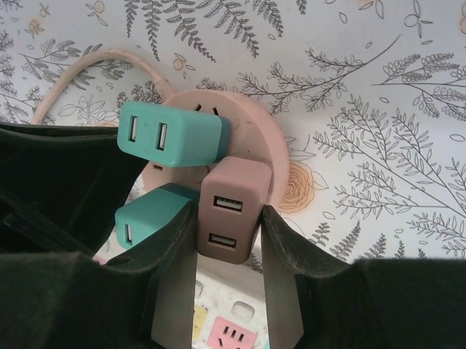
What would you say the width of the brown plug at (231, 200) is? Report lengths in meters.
roughly 0.026 meters
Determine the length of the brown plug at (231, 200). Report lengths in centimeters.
Around 5.0 centimeters, longest side.
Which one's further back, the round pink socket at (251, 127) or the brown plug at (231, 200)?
The round pink socket is the more distant one.
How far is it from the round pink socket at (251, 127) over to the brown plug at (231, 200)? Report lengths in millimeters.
Straight line: 54 millimeters.
